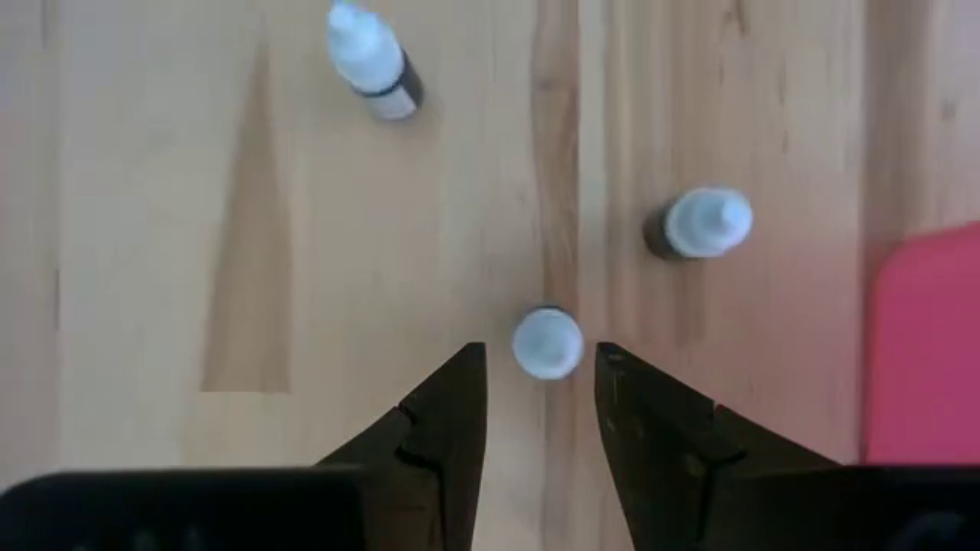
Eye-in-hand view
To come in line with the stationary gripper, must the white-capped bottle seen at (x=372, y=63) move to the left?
no
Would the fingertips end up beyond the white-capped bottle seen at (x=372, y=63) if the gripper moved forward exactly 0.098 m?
yes
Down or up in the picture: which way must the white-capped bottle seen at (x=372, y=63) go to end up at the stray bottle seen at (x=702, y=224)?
down
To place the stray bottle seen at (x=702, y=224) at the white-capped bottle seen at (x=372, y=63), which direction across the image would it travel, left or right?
left
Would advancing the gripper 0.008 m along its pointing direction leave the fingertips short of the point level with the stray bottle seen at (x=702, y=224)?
yes
